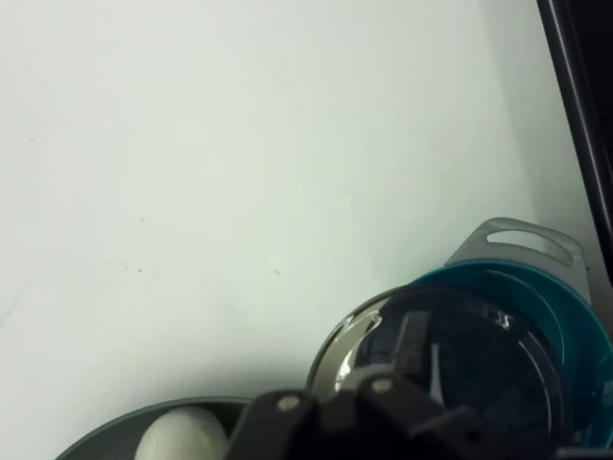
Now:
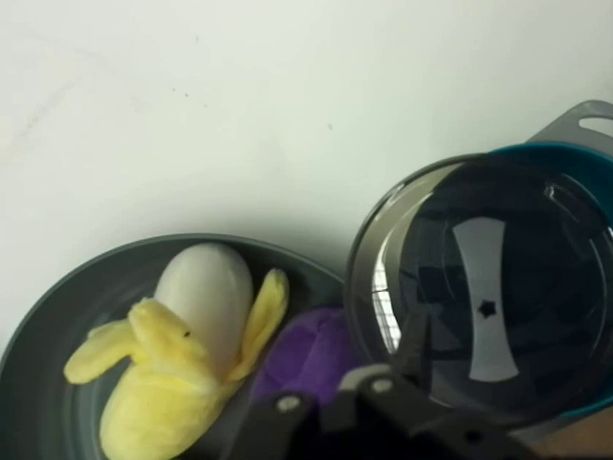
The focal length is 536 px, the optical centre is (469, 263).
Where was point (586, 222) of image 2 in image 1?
[514, 329]
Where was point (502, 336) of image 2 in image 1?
hidden
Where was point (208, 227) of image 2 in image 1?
[178, 391]
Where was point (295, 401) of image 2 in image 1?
on the gripper
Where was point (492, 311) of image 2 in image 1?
hidden
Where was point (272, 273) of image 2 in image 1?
hidden
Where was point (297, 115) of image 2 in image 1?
[244, 267]
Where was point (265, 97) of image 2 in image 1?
[212, 258]
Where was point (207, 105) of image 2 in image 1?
[160, 276]
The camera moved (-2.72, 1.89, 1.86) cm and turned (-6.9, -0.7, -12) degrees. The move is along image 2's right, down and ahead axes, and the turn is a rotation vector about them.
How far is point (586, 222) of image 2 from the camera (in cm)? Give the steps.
Match in image 1: (514, 329)
Lens distortion: small
Without the rotation = (514, 329) rotated by (6.9, 0.7, 12) degrees = (512, 273)
Disparity in x = 512 - 586 = -74 px
Pixels from centre = 512 - 469 = 43 px
Depth = (focal length · move right - pixels from centre · move ahead) / disparity = (536 · (-2.72) - 43 · 1.86) / (-74) = (-1457.92 - 79.98) / (-74) = -1537.9 / (-74) = 20.8 cm
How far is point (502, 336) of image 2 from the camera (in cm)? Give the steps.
Match in image 1: hidden, so can't triangulate
Estimated depth ≈ 19.6 cm
